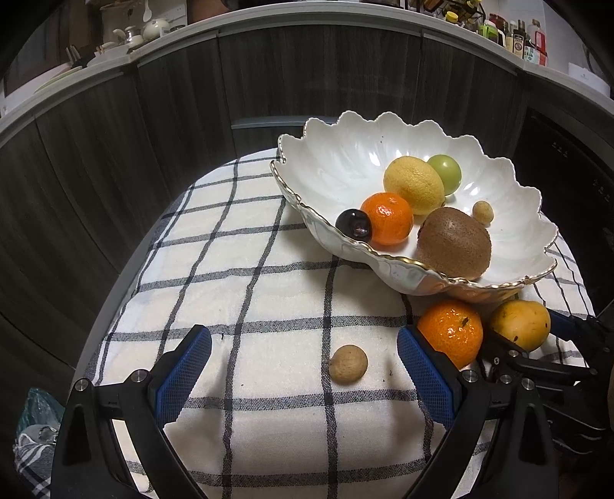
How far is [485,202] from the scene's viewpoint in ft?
0.654

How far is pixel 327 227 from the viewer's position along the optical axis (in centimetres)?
12.6

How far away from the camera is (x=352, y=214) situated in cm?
16.4

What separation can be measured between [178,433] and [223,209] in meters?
0.219

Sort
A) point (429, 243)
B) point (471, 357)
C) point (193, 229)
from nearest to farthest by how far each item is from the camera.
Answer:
1. point (471, 357)
2. point (429, 243)
3. point (193, 229)

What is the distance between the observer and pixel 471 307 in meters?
0.122

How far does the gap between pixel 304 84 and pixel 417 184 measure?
1.982 feet

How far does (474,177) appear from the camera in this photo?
23.7cm

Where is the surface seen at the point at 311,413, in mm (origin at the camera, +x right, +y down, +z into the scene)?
(4, 90, 118)

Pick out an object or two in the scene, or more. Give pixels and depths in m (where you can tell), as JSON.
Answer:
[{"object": "longan", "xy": [348, 364], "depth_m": 0.122}, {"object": "crumpled bag", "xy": [37, 413]}, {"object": "checked cloth", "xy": [246, 269], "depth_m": 0.191}]

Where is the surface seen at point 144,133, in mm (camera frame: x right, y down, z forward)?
(-644, -513, 686)

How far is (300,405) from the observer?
0.121 m

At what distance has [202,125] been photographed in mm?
691

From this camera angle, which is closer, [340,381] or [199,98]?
[340,381]

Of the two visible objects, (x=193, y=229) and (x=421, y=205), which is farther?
(x=193, y=229)

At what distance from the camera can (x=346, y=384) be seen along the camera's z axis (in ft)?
0.423

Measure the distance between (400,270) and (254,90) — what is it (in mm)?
748

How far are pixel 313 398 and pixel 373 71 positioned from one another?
0.753 m
